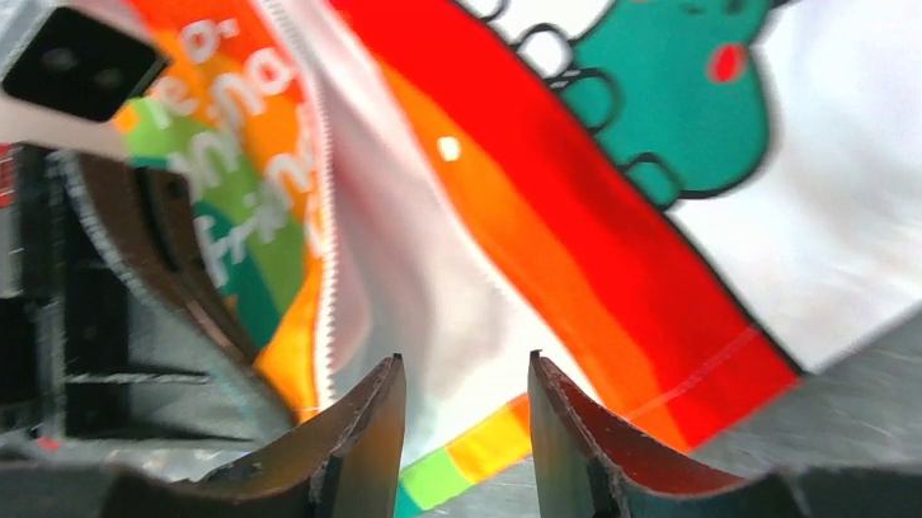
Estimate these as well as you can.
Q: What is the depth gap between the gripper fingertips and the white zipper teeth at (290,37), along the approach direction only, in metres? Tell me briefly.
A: 0.155 m in the pointing direction.
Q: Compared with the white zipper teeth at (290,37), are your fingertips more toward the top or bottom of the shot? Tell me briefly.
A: The fingertips are nearer the bottom of the shot than the white zipper teeth at (290,37).
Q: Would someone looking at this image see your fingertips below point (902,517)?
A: No.
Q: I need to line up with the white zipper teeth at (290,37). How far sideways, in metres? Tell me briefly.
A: Looks like 0.076 m left.
